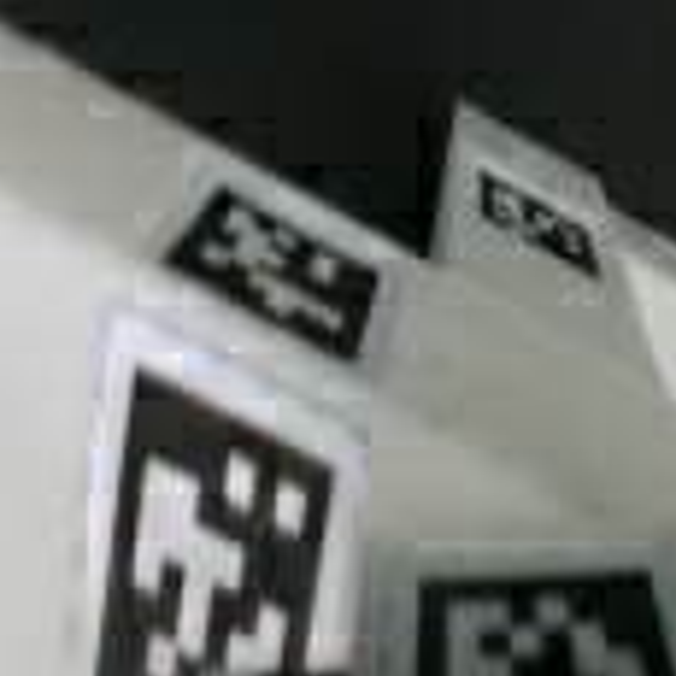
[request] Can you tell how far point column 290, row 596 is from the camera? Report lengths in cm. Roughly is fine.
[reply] The camera is 10 centimeters from point column 290, row 596.
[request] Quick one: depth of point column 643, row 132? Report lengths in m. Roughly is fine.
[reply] It's roughly 0.18 meters from the lens.
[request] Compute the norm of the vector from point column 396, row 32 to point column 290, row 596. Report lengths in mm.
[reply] Best guess: 99 millimeters.
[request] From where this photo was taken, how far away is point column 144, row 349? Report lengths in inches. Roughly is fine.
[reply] I'd estimate 4 inches.
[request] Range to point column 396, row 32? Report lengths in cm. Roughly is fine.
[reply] Approximately 18 centimeters.
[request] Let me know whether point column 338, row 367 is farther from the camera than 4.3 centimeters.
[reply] Yes.
